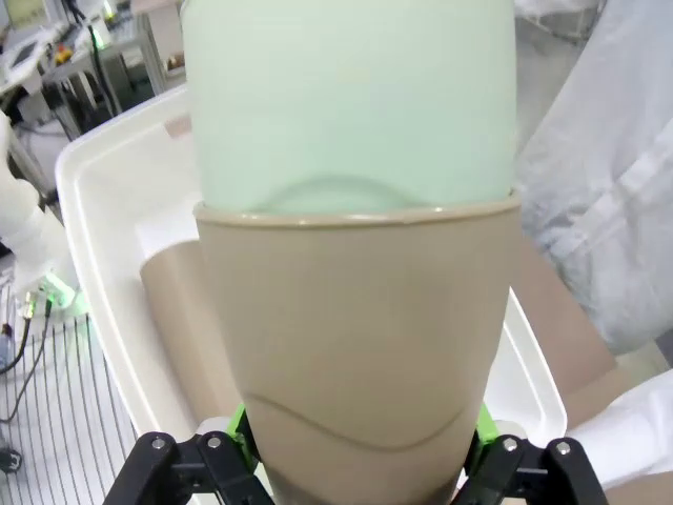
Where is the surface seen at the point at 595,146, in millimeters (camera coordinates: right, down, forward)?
(405, -183, 472)

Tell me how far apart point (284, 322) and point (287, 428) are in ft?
0.098

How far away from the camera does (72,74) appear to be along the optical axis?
1433mm

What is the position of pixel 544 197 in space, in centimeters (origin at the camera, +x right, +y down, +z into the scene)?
(37.1, -11.9, 59.7)

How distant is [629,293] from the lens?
48.0cm

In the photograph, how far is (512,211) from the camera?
65 millimetres

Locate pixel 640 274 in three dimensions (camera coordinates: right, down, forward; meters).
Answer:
(0.474, 0.015, 0.451)

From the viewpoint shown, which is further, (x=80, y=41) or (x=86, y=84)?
(x=86, y=84)

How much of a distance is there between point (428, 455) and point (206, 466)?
0.056 metres

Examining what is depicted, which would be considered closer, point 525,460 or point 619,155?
point 525,460

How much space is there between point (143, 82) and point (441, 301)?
2.908 metres

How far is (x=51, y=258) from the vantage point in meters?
0.565

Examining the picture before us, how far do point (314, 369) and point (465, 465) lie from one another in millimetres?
67

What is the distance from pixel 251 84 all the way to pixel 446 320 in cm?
5.3

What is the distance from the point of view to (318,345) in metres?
0.067

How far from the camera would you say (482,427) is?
0.324 ft

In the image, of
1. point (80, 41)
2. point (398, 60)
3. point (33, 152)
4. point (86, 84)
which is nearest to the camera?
point (398, 60)

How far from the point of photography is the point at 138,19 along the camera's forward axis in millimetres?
1696

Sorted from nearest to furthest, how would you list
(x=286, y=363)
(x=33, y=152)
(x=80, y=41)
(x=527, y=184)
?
(x=286, y=363) → (x=527, y=184) → (x=80, y=41) → (x=33, y=152)

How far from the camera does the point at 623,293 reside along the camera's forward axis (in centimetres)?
49.4

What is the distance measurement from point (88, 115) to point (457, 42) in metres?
2.701

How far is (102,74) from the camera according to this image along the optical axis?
5.129 feet

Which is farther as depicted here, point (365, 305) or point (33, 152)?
point (33, 152)
